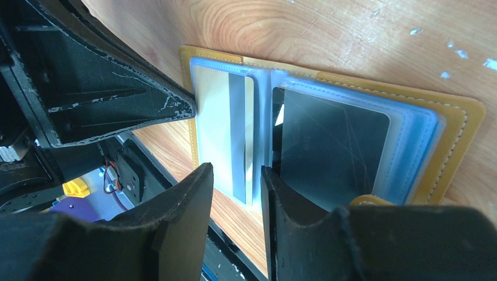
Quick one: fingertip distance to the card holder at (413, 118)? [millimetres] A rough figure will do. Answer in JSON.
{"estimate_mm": 93}
